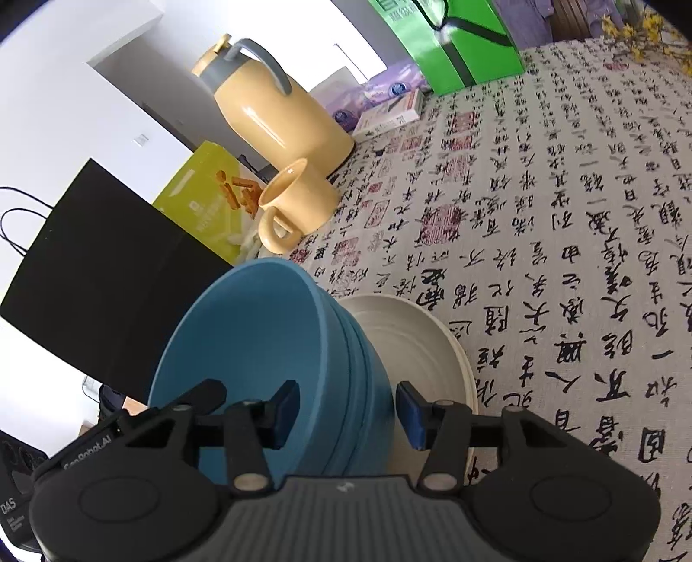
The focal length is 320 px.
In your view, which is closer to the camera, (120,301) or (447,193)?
(447,193)

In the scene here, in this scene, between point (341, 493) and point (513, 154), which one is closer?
point (341, 493)

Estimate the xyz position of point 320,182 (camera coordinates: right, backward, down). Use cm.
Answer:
(-3.7, -42.3, -18.1)

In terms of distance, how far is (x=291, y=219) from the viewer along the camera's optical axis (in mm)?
432

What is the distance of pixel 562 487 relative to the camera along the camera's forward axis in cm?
4.6

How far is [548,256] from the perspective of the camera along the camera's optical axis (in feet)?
0.684

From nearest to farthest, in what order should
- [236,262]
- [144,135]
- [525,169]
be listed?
[525,169]
[236,262]
[144,135]

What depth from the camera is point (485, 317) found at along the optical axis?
221mm

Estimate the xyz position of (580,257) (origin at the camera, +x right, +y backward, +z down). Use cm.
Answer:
(17.2, -18.9, -4.0)

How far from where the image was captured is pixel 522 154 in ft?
0.901

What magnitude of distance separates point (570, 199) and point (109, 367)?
21.96 inches

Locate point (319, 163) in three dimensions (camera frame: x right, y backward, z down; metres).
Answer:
(-0.048, -0.506, -0.254)

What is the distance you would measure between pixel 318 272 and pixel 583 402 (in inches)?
12.39

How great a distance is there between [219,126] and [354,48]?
6.699 ft

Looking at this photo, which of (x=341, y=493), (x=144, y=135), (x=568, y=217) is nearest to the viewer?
(x=341, y=493)

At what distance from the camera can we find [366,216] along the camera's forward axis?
0.385 m

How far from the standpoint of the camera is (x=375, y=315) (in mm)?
249

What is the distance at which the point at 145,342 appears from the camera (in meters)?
0.386

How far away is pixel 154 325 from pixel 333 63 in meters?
2.891

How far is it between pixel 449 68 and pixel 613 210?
0.399 metres

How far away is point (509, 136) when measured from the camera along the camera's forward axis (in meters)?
0.300

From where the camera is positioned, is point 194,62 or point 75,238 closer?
point 75,238

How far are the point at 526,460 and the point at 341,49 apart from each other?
3059 mm
